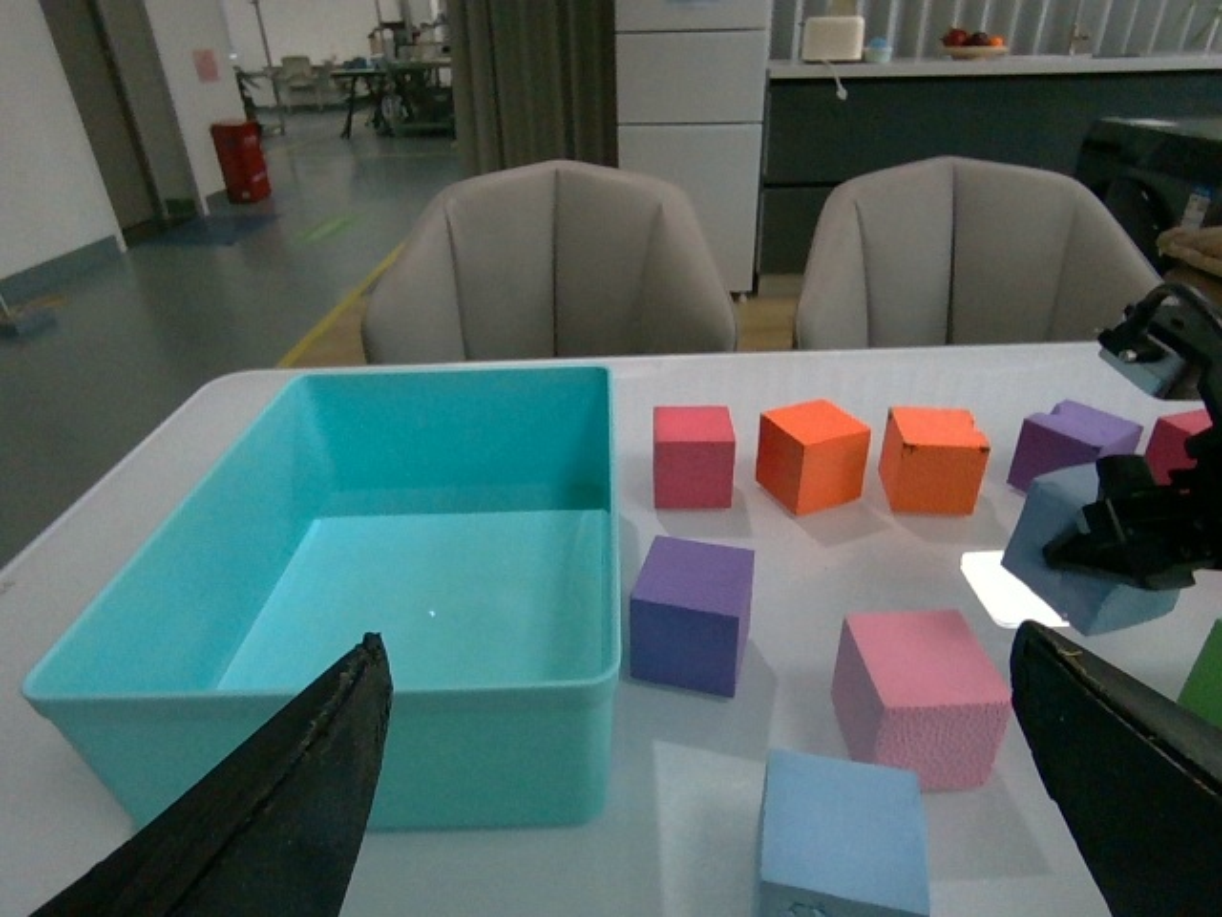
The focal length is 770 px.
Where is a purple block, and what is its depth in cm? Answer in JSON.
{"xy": [690, 606], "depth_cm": 39.0}
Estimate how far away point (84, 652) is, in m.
0.331
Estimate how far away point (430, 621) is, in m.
0.479
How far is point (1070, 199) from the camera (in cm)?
101.6
